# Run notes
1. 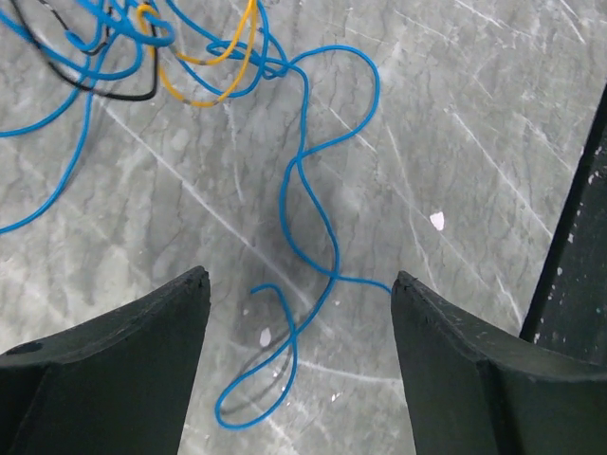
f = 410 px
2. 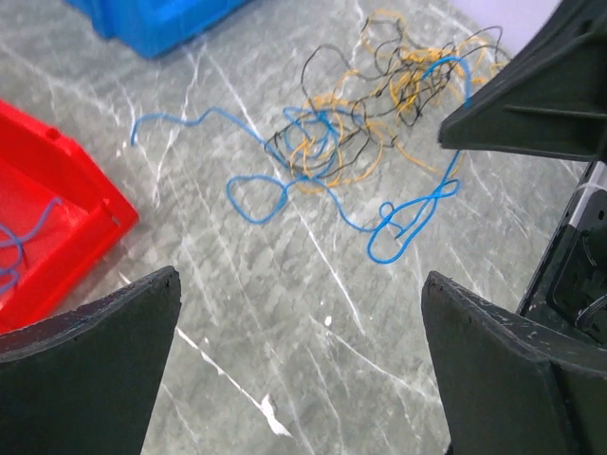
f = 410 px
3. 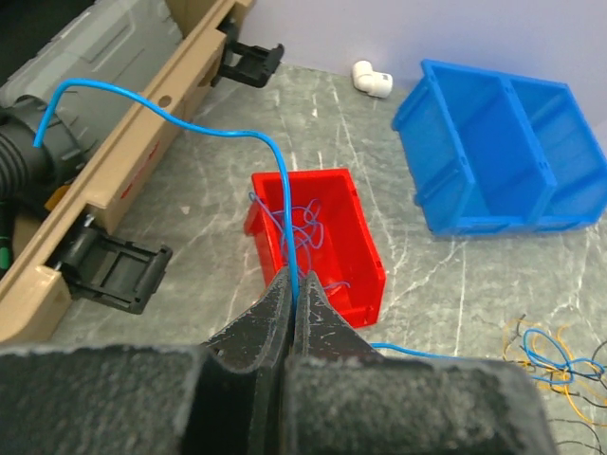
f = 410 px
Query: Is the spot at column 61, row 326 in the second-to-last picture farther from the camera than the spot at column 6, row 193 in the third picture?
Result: no
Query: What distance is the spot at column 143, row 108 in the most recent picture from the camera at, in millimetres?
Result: 320 millimetres
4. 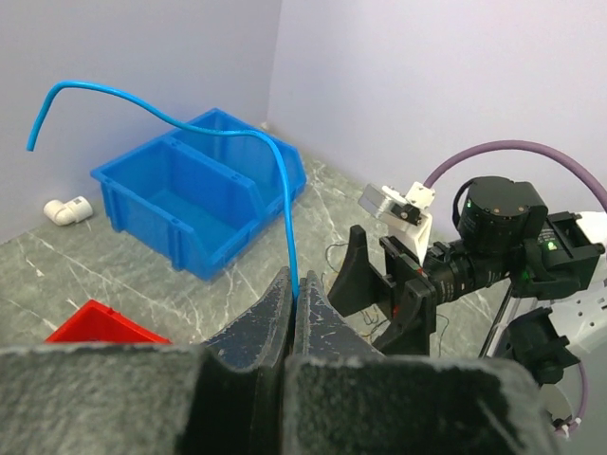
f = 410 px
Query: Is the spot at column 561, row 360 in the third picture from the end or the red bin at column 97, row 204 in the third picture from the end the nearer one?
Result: the spot at column 561, row 360 in the third picture from the end
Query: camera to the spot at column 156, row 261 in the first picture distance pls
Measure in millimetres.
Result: 182 millimetres
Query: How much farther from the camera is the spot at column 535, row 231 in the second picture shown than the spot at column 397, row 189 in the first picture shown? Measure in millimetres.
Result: 230 millimetres
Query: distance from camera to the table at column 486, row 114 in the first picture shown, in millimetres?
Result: 222 millimetres
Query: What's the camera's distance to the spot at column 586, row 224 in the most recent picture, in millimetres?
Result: 405 millimetres
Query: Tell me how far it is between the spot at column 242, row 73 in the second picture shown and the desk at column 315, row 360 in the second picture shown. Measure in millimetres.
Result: 300 millimetres
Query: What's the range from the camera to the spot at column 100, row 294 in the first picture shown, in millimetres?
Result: 177 millimetres
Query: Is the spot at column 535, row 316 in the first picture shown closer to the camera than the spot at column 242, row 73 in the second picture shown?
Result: yes
